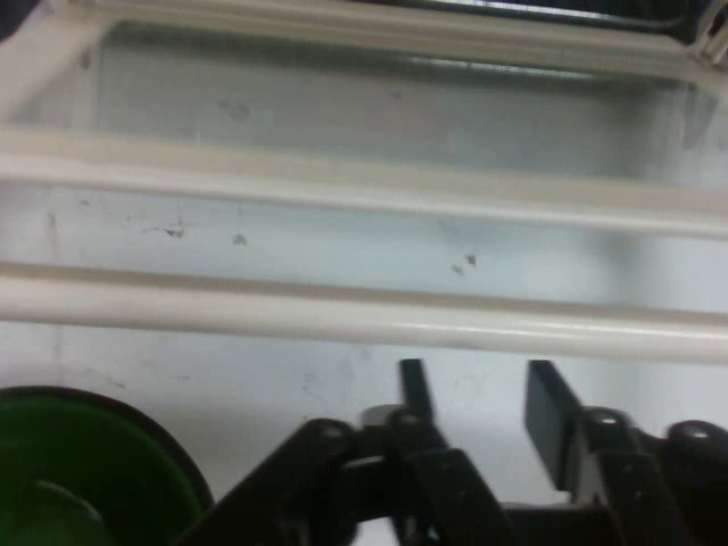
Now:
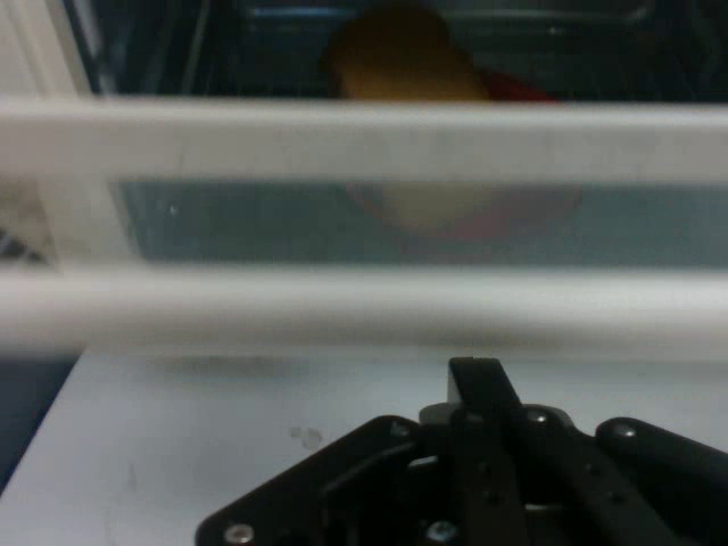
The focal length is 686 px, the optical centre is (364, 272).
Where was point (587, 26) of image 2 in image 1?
out of view
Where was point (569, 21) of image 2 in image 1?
out of view
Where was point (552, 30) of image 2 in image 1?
out of view
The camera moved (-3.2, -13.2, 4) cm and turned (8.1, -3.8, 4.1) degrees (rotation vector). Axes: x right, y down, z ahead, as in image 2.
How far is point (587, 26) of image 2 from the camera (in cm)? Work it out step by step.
Same point in image 1: out of view, so can't triangulate
Depth by eye: about 65.5 cm
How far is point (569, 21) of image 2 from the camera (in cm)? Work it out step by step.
Same point in image 1: out of view, so can't triangulate
Depth by eye: about 65.6 cm
